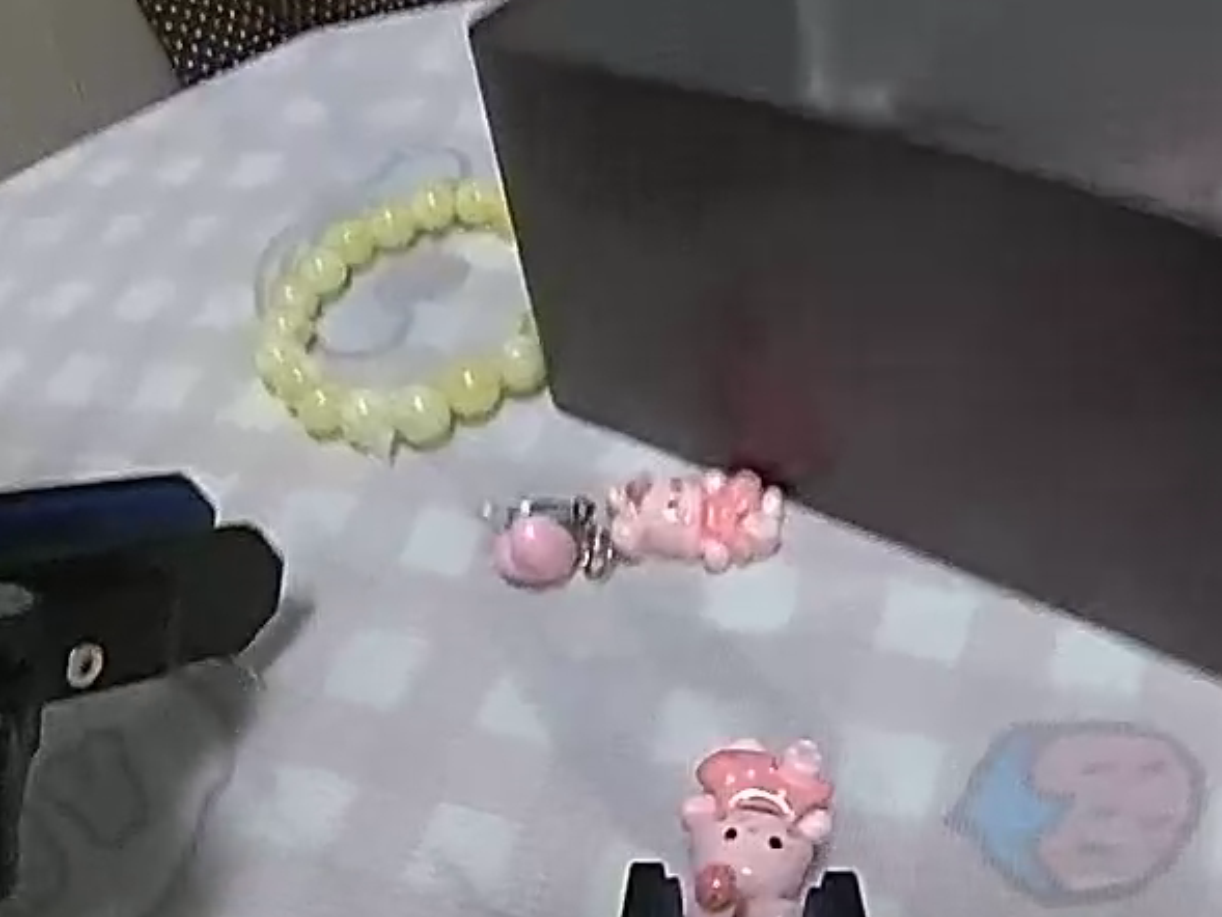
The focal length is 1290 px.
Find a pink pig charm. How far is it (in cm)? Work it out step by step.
Location: (718, 525)
Endpoints: (606, 521), (781, 521)
Apparent span = 781 − 606 = 175 px
True span ≈ 2.5 cm
Distance = focal length × true span / apparent span = 1290 × 2.5 / 175 = 18.4 cm
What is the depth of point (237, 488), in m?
0.202
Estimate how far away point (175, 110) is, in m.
0.296
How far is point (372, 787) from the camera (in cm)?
16.3
